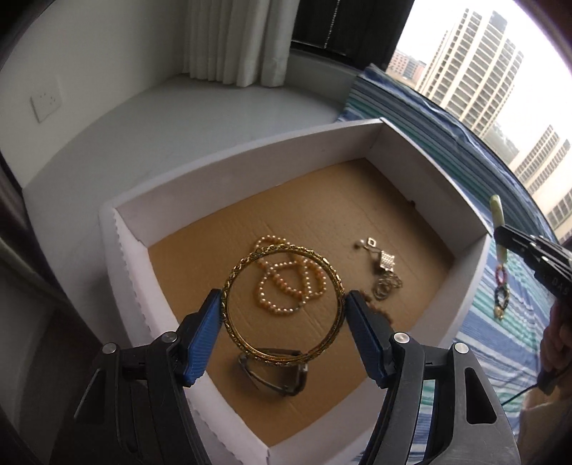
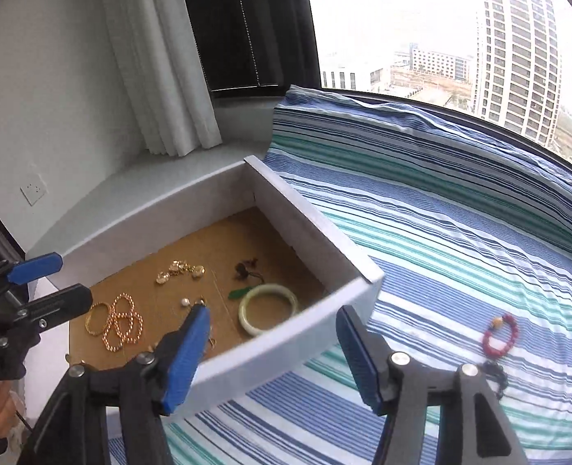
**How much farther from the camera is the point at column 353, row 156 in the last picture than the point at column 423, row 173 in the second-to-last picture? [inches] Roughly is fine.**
7 inches

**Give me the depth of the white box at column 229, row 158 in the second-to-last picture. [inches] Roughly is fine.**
9 inches

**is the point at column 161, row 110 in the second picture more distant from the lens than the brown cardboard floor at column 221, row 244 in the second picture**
Yep

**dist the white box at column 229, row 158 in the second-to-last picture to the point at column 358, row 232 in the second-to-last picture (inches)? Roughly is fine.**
8 inches

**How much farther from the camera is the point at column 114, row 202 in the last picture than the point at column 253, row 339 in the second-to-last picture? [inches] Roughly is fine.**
15 inches

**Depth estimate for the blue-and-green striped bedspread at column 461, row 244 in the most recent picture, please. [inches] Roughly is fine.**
14 inches

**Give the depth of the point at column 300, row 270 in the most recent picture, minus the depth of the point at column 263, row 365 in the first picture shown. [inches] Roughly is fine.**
6 inches

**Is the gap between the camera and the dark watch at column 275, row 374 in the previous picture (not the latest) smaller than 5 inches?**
Nope

